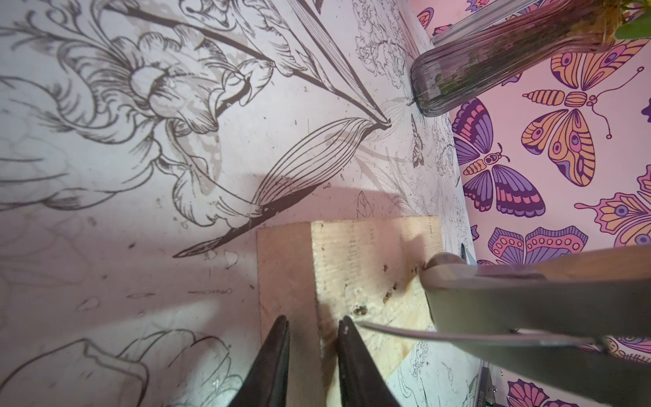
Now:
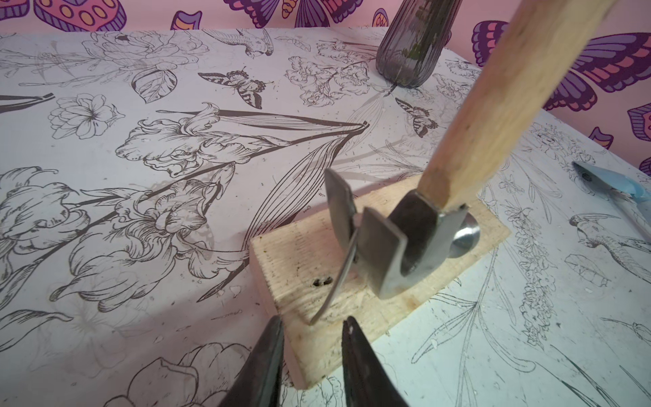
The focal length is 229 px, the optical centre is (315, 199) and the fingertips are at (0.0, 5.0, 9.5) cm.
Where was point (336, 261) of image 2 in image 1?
[373, 288]
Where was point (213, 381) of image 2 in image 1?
[170, 390]
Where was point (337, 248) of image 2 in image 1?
[377, 272]
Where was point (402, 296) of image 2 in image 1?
[402, 343]
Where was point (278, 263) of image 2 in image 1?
[331, 272]
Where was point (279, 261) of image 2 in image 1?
[332, 269]
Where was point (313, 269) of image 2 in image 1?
[356, 292]
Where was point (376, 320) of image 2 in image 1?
[385, 365]
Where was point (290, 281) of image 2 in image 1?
[337, 302]
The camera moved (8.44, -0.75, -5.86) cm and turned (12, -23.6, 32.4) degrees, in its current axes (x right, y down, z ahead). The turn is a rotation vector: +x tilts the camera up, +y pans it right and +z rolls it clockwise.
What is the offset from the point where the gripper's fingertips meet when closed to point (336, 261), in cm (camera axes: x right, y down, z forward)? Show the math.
Match in image 1: (373, 288)
Lens distortion: small
Without the rotation = (373, 288) rotated by (-12, 23.6, -32.4) degrees = (581, 284)
Disparity in x = 581 - 336 = 245 px
Pixels from centre = 581 - 315 = 266 px
Depth = (focal length * move right - pixels from centre * move ahead) / disparity = (229 * 8.44 - 266 * (-5.86)) / 245 = (1932.76 - (-1558.76)) / 245 = 3491.52 / 245 = 14.3 cm
Right of the camera ≈ 1.3 cm
Down from the camera ≈ 3.6 cm
Offset = (right, down, depth) - fingertips = (1.3, 3.6, 14.3) - (0.0, 5.0, 9.5) = (1.3, -1.4, 4.8) cm
Between the fingers? no
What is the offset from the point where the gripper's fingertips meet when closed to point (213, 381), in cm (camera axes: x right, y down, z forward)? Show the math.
Match in image 1: (170, 390)
Lens distortion: small
Without the rotation = (170, 390) rotated by (-12, 23.6, -32.4) degrees = (408, 502)
Disparity in x = 408 - 213 = 195 px
Pixels from centre = 408 - 315 = 93 px
Depth = (focal length * move right - pixels from centre * move ahead) / disparity = (229 * 8.44 - 93 * (-5.86)) / 195 = (1932.76 - (-544.98)) / 195 = 2477.74 / 195 = 12.7 cm
Right of the camera ≈ -5.6 cm
Down from the camera ≈ 9.5 cm
Offset = (right, down, depth) - fingertips = (-5.6, 9.5, 12.7) - (0.0, 5.0, 9.5) = (-5.6, 4.5, 3.2) cm
Between the fingers? no
